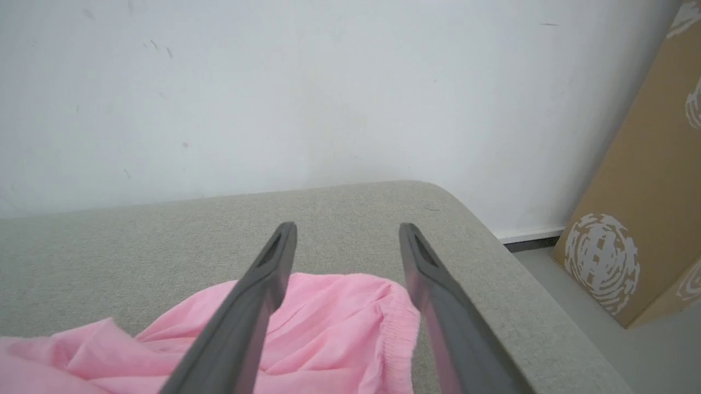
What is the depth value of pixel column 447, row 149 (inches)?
Roughly 22in.

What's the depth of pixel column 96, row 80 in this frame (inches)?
Roughly 16in.

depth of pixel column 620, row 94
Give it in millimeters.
Roughly 556mm.

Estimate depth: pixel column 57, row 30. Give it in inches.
Roughly 15in.

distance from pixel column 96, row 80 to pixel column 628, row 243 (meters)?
Roughly 1.02m.

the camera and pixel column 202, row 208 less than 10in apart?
No.

